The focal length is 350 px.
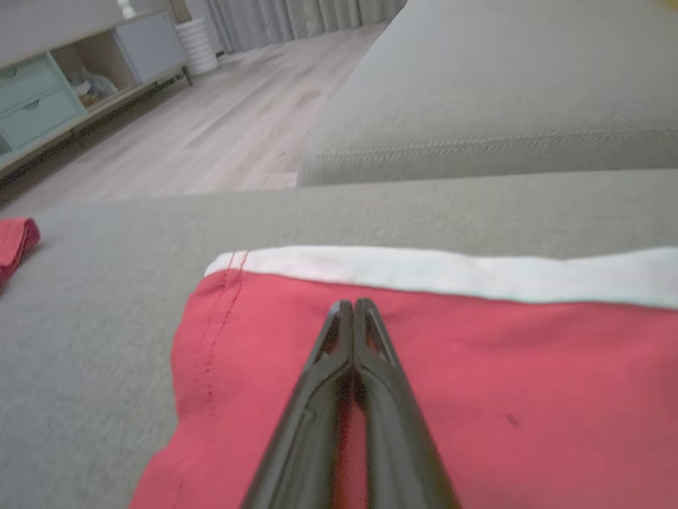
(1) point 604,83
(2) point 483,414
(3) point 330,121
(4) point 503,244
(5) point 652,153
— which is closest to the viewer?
(2) point 483,414

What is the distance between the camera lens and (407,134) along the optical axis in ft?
1.278

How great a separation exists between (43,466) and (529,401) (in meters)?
0.175

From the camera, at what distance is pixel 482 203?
0.658 ft

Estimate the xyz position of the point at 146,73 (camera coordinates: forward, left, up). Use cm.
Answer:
(228.5, 120.7, 113.1)

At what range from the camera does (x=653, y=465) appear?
0.078m

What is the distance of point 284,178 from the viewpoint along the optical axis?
1.154 m

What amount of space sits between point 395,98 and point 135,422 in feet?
1.375

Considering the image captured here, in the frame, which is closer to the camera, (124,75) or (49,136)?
(49,136)

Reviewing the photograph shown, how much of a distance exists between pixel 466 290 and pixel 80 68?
2.844 meters

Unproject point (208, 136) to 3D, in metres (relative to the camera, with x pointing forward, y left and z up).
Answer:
(1.672, 0.601, 0.543)

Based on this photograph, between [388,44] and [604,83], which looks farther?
[388,44]

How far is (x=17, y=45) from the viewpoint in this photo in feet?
6.314

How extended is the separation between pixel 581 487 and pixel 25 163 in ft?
8.889

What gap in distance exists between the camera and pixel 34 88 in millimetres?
1731

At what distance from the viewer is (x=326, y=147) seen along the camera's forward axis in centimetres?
42.7

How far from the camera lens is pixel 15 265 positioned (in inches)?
10.62

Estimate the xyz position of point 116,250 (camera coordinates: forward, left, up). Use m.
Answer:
(0.254, 0.160, 0.003)

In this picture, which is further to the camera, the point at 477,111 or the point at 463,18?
the point at 463,18

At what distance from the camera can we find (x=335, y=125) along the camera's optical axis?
444mm

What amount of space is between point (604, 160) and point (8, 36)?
275.9cm

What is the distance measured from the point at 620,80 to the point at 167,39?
2812mm

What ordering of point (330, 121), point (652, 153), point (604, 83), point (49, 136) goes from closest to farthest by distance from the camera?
point (652, 153) < point (604, 83) < point (330, 121) < point (49, 136)
